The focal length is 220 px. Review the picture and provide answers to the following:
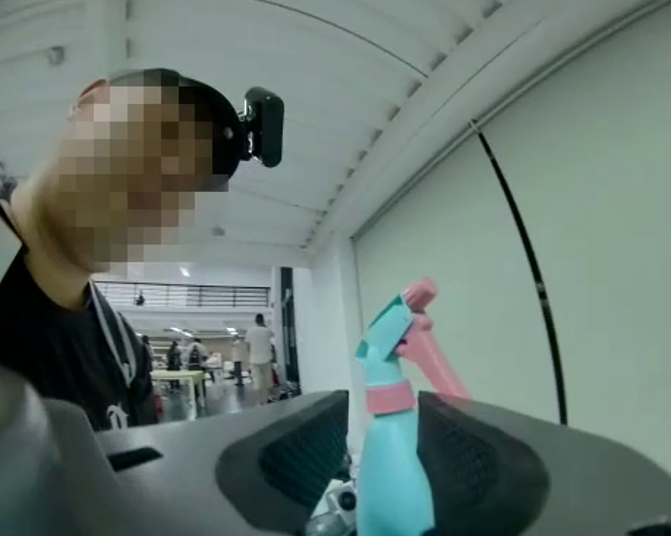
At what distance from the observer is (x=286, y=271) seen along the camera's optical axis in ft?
21.195

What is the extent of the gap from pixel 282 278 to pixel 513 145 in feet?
20.380

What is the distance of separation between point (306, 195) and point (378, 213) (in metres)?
0.831

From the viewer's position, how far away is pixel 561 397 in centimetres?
57.1

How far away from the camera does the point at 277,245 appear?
3.466 m

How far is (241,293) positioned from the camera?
6.529 metres

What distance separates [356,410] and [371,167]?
2318 millimetres

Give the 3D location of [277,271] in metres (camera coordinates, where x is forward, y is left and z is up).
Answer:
(6.686, 1.740, -0.102)

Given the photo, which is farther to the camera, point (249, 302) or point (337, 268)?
point (249, 302)

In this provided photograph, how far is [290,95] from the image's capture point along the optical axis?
4.505ft

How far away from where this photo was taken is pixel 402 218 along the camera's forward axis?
1.816 metres

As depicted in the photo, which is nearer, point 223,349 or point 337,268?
point 337,268

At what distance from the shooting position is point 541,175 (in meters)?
0.765

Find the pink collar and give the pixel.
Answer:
[390, 400]

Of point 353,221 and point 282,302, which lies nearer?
point 353,221

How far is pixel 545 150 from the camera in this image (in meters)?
0.732

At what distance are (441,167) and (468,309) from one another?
3.403 ft

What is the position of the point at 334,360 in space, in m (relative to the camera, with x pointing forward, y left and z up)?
(2.498, 0.032, -1.099)
